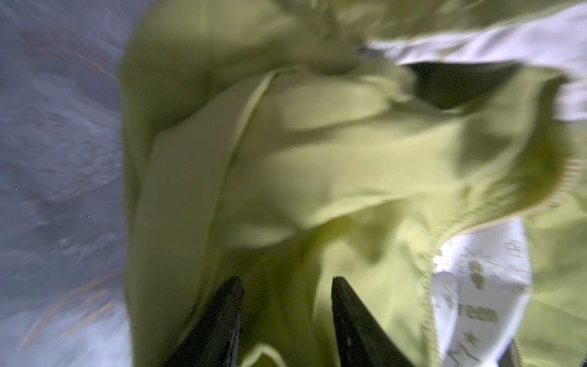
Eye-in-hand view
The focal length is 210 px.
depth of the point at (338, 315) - 0.08 metres.
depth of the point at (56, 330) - 0.09 metres.
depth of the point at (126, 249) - 0.09 metres.
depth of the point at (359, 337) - 0.07 metres.
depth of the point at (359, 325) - 0.07 metres.
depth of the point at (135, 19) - 0.09 metres.
